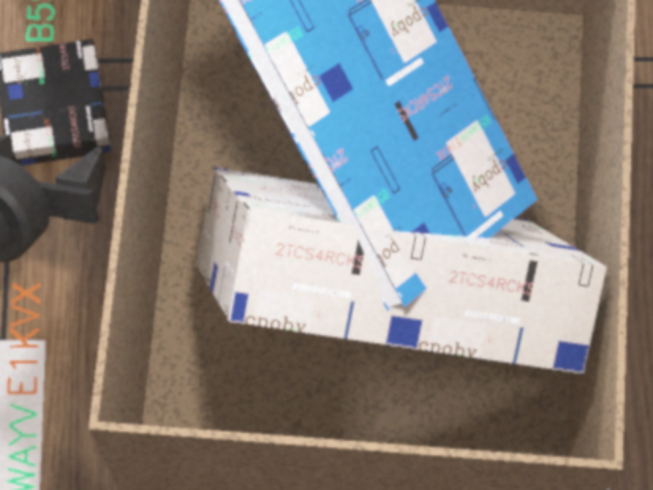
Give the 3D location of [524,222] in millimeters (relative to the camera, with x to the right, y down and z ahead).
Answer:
(132, -15, 1208)

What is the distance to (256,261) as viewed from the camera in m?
1.029

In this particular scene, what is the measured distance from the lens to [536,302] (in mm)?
1065

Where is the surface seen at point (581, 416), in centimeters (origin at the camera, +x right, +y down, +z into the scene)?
(16.6, 11.2, 117.5)

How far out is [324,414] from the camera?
4.080ft

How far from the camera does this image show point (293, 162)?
1308 millimetres

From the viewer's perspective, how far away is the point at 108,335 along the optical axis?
103.6 cm

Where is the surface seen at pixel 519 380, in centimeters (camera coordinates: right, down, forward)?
(13.4, 9.4, 125.3)

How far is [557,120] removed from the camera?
132.1 cm

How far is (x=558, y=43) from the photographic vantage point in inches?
52.83

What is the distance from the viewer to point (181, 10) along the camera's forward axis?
4.240 ft

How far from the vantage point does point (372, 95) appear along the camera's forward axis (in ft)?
3.461
